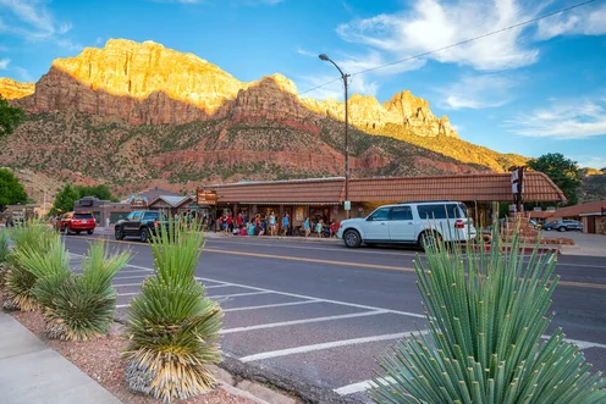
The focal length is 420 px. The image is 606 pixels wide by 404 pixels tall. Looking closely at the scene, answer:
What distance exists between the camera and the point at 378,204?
93.3ft

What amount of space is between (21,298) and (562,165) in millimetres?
82266

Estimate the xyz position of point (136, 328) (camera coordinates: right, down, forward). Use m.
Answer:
(-1.50, 1.14, 3.73)

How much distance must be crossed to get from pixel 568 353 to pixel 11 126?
2158 cm

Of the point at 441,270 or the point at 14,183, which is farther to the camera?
the point at 14,183

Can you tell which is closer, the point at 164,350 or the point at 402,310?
the point at 164,350

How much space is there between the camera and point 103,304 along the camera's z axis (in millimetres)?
5157

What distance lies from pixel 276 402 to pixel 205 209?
35998 mm

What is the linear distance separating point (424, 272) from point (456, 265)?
0.19m

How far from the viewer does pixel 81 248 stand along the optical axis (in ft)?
67.8

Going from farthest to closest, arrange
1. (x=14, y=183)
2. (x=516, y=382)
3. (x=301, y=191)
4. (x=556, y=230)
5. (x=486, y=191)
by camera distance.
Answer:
(x=14, y=183)
(x=556, y=230)
(x=301, y=191)
(x=486, y=191)
(x=516, y=382)

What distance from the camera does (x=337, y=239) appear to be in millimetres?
25287

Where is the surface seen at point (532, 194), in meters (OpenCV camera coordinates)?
(12.01, -0.40, 22.27)

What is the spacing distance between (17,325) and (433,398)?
605cm

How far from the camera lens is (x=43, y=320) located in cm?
581

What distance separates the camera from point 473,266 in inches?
79.9

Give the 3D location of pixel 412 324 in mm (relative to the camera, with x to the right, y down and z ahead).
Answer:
(1546, 1730, 6007)

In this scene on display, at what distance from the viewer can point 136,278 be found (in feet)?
35.8

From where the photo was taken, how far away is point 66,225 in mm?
33275

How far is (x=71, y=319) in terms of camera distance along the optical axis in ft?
16.3

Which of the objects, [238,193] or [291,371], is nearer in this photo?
[291,371]

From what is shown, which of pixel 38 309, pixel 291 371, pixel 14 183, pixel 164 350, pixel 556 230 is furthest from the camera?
pixel 14 183

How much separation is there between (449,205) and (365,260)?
4499 millimetres
